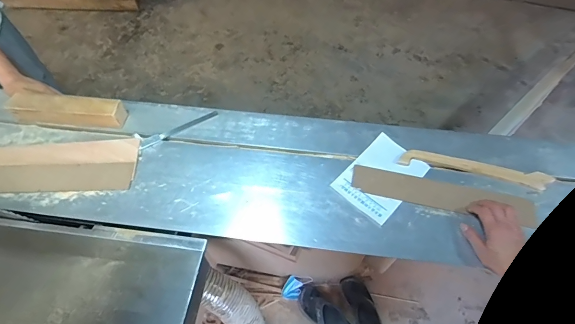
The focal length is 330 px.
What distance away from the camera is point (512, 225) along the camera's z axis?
659 millimetres

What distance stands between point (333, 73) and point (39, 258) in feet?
6.78

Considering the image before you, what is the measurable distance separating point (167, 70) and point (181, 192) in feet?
6.14

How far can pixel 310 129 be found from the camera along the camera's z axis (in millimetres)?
874

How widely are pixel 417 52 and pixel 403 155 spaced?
79.53 inches

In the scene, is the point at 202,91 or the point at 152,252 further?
the point at 202,91

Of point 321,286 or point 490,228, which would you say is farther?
point 321,286

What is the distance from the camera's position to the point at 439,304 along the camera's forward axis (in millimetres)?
1490

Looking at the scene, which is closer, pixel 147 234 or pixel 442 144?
pixel 147 234

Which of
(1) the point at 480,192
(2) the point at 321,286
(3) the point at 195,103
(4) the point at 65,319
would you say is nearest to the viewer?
(4) the point at 65,319

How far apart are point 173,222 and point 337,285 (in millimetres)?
1003

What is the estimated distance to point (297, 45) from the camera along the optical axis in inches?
99.31

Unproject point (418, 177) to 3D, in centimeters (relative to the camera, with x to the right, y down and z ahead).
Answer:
(31.3, 3.7, 79.2)

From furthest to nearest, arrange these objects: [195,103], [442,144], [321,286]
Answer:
[195,103] > [321,286] > [442,144]

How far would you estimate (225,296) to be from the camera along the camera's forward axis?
1.02 m

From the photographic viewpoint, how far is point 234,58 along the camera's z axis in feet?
8.00

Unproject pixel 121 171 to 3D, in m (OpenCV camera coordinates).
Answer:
(-0.404, 0.024, 0.807)

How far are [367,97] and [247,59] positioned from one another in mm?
922

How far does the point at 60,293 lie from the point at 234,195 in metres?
0.39

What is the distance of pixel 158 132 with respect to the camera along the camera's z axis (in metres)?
0.87

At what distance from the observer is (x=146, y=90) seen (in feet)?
7.20

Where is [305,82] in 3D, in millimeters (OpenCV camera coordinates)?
(124, -548, 2291)

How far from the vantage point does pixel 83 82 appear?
2.24 meters
